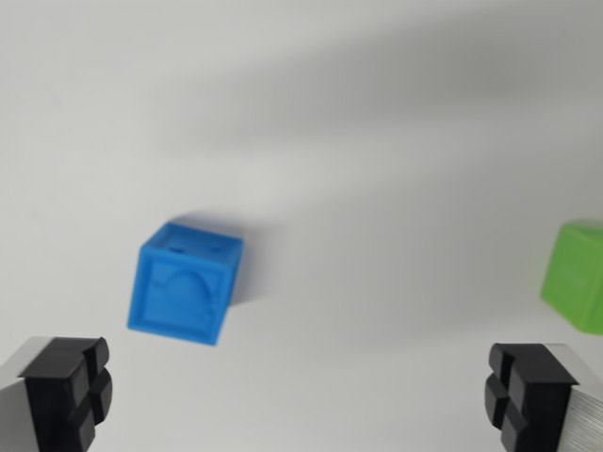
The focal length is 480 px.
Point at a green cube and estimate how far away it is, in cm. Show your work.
Location: (572, 287)
Edge pixels: (571, 222), (571, 323)
Apparent size = 323 − 222 = 101 px
True size ≈ 6.8 cm
Distance from the camera = focal length × true size ÷ apparent size = 480 × 6.8 ÷ 101 = 32.3 cm
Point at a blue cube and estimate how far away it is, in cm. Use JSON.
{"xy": [187, 264], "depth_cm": 26.8}
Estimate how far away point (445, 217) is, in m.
0.32
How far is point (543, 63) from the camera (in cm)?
29.6
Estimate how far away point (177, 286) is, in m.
0.27
